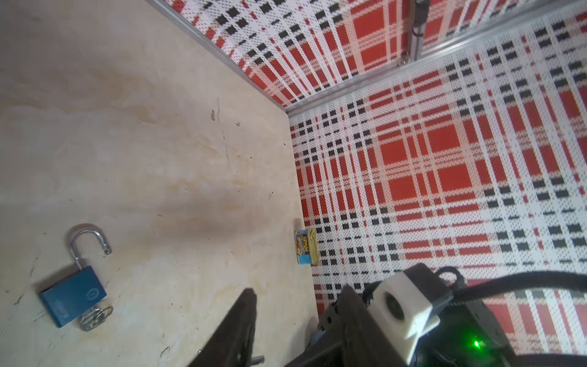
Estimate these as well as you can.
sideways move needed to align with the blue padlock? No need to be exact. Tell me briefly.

Maybe 21 cm left.

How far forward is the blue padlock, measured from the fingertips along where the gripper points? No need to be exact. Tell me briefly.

Looks like 7 cm.

